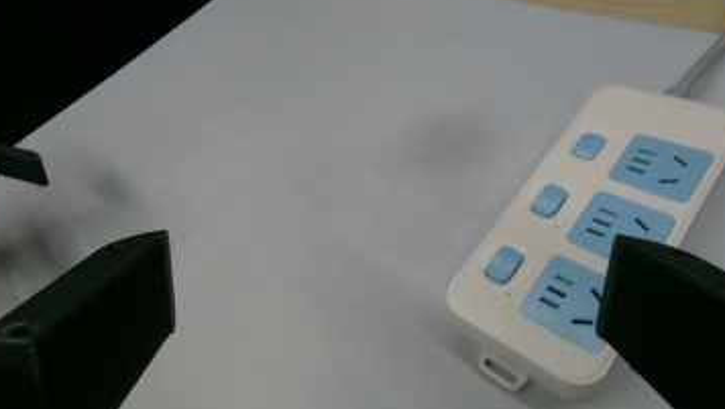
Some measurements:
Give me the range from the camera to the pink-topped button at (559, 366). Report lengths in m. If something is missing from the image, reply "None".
None
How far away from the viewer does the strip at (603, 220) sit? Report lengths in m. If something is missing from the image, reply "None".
Approximately 0.209 m.
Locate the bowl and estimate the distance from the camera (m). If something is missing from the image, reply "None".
None
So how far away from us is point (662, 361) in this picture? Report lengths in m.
0.080 m or so.
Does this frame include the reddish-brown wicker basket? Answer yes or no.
No.
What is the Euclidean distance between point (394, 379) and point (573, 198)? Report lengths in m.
Estimated: 0.125 m.
